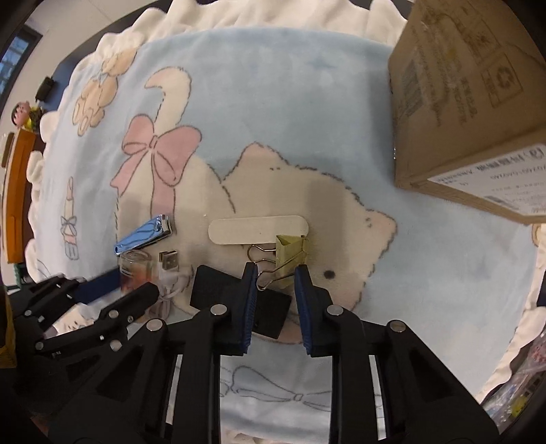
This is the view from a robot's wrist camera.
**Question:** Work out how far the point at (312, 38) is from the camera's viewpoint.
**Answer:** 13.2 cm

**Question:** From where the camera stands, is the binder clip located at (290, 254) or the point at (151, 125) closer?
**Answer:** the binder clip located at (290, 254)

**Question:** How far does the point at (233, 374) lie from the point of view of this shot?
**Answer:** 13.6 cm

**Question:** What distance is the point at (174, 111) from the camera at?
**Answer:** 14.7 cm

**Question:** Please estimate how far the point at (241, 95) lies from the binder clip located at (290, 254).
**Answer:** 12.1 cm

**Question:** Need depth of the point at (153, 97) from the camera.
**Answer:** 15.0 cm

